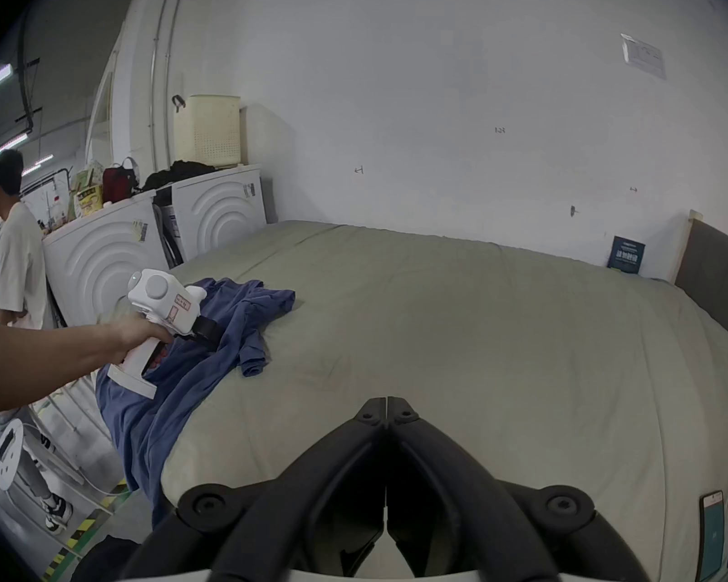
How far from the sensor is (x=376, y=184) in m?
1.160

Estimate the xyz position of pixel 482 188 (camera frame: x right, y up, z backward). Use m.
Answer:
(0.482, 0.428, -0.932)

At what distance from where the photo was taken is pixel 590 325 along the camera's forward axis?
1.409 ft

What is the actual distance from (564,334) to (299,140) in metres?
1.464

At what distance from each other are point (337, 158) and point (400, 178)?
14.00 inches

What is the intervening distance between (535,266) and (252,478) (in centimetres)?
91.6

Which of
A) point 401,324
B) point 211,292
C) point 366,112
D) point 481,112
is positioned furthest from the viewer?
point 366,112

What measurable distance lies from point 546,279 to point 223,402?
84.6 cm

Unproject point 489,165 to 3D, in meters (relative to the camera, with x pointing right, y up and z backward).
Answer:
(0.494, 0.511, -0.877)

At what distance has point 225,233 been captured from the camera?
121.3cm

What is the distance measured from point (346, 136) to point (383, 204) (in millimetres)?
392

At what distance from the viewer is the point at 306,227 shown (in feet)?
4.006

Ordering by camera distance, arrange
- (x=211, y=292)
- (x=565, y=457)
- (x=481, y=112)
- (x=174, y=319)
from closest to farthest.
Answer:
(x=565, y=457), (x=174, y=319), (x=211, y=292), (x=481, y=112)

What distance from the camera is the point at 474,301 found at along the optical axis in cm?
55.9

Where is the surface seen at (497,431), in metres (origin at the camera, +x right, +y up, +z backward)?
(0.174, -0.190, -0.280)

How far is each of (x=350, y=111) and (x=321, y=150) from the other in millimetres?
261

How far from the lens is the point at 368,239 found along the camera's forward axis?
0.996 meters

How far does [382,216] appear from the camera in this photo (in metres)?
1.218

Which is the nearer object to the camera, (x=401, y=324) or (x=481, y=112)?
(x=401, y=324)

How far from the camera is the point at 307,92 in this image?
1.089 m

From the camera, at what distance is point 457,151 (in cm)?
91.4

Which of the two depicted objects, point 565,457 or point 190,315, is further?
point 190,315

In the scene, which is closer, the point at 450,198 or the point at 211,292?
the point at 211,292
